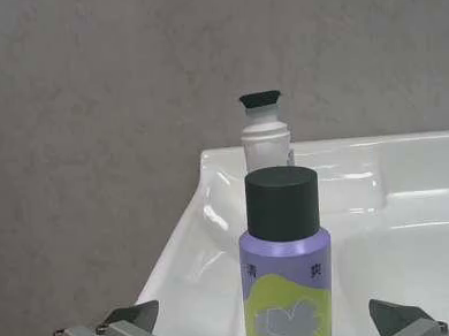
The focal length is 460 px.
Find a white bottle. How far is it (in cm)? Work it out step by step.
Location: (265, 130)
Endpoints: (242, 134), (286, 126)
Span in the image = √((286 - 242)² + (134 - 126)²) = 45 px
Actual span ≈ 3.5 cm
Distance = focal length × actual span / span in the image = 460 × 3.5 / 45 = 35.8 cm
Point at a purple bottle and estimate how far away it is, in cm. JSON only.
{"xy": [284, 257], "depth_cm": 19.7}
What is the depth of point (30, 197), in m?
0.599
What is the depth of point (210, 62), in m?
0.535
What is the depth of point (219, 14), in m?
0.518
